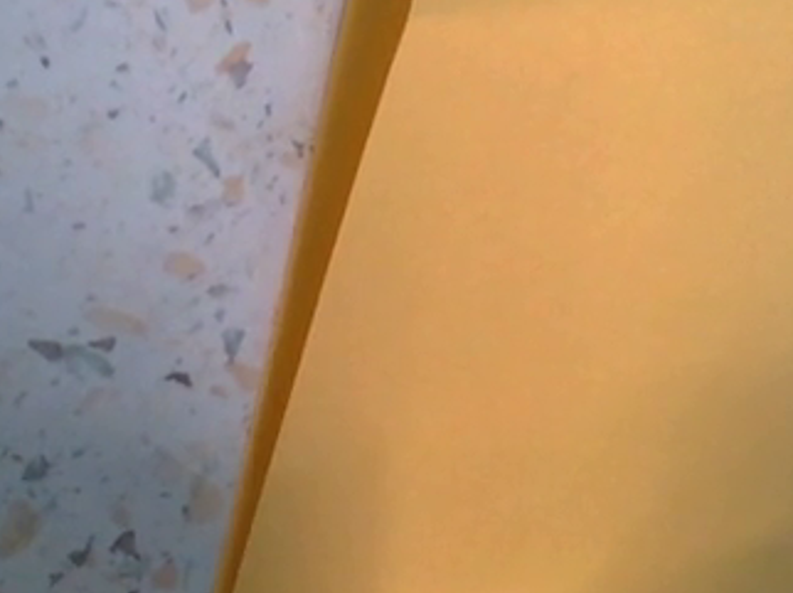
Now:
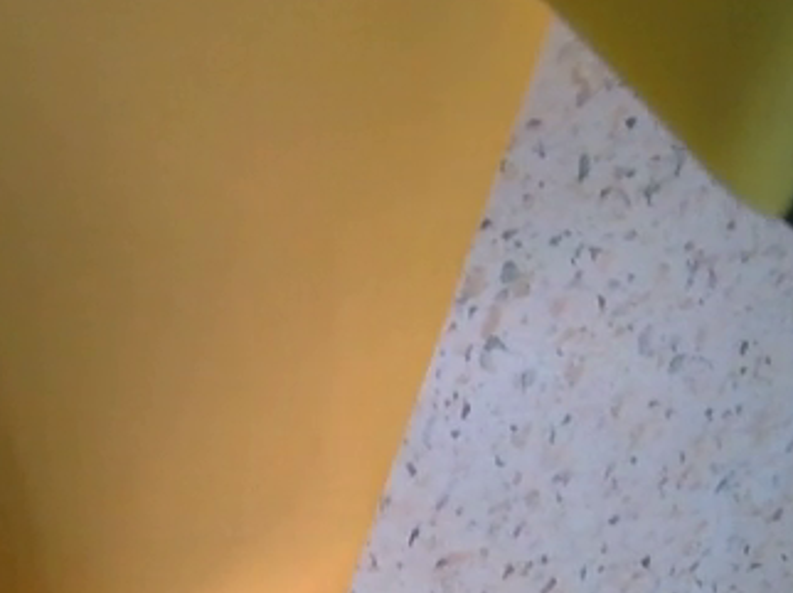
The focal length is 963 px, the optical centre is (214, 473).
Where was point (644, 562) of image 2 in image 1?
out of view
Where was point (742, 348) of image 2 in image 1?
out of view
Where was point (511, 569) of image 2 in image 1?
out of view
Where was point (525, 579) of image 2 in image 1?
out of view
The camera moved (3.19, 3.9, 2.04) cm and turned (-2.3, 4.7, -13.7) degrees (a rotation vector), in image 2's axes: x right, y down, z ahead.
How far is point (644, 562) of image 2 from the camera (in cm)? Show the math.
Match in image 1: out of view, so can't triangulate
Depth ≈ 17.1 cm
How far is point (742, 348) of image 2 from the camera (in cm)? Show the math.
Match in image 1: out of view, so can't triangulate
Depth ≈ 15.8 cm
